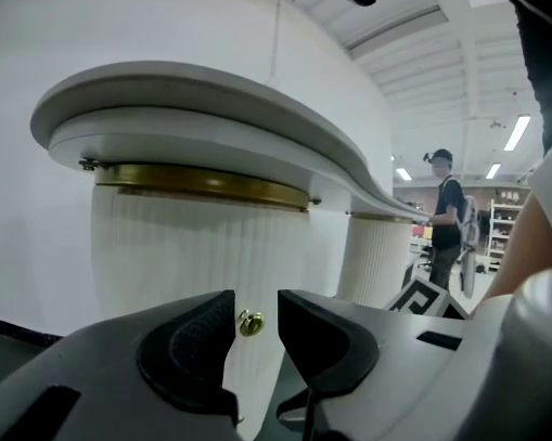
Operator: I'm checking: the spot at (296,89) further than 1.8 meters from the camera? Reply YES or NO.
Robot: NO
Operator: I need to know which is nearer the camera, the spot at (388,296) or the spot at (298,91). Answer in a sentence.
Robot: From the camera's viewpoint, the closer of the spot at (388,296) and the spot at (298,91) is the spot at (388,296).
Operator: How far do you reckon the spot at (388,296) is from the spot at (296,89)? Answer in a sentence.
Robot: The straight-line distance between the spot at (388,296) and the spot at (296,89) is 1.192 meters.
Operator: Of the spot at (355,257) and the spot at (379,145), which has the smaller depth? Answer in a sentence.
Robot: In the depth comparison of the spot at (355,257) and the spot at (379,145), the closer one is the spot at (355,257).
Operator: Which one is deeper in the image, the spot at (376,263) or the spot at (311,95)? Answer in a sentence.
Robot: In this photo, of the spot at (311,95) and the spot at (376,263), the more distant one is the spot at (311,95).
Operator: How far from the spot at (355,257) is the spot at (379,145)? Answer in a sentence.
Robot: The straight-line distance between the spot at (379,145) and the spot at (355,257) is 1.436 meters.
